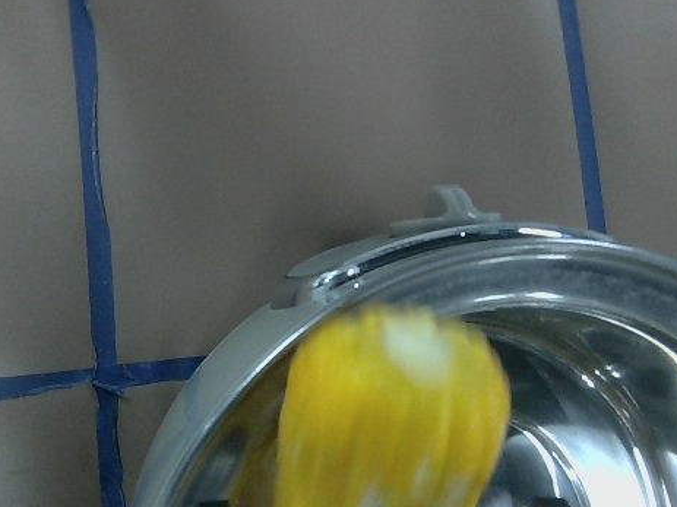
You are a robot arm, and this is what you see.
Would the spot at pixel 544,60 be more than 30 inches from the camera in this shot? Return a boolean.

false

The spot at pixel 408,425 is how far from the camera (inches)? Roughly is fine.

7 inches

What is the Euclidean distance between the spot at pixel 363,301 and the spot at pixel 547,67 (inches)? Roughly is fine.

8 inches

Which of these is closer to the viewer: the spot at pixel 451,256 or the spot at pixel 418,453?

the spot at pixel 418,453

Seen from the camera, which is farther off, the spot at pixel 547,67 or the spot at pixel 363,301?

the spot at pixel 547,67

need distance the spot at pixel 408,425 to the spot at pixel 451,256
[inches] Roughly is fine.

2 inches

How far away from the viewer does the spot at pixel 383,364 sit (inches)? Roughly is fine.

7 inches

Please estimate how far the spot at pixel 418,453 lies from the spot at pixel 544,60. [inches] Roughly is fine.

10 inches

